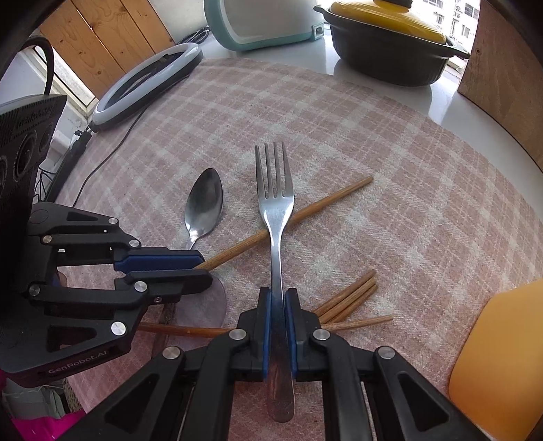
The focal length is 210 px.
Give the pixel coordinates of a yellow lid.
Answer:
[383,19]

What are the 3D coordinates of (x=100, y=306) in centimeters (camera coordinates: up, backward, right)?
(-3.7, -6.7, -7.9)

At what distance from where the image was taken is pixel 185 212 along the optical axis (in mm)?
159

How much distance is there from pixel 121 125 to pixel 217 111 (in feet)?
0.673

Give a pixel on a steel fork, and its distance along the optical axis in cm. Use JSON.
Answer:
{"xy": [276, 204], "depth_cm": 14.3}

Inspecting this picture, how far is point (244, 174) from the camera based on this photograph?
165 mm

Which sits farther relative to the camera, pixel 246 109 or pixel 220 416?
pixel 246 109

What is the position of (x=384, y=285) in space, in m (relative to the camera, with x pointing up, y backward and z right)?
(-0.040, -0.115, 0.071)

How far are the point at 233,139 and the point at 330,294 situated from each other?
0.499 feet

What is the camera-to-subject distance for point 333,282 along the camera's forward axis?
4.83 inches

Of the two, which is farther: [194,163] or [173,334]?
[194,163]

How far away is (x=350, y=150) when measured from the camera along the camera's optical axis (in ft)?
0.508

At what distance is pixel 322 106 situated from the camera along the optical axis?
18.0 cm

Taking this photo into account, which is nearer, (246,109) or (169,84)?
(246,109)

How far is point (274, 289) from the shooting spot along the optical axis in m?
0.117

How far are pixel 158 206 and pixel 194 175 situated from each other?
44 mm

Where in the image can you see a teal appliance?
(258,21)

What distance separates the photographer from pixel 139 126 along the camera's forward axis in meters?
0.243

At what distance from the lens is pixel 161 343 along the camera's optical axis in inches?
5.02

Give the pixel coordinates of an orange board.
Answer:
(504, 342)

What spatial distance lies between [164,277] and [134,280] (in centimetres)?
1.8

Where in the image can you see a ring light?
[145,83]
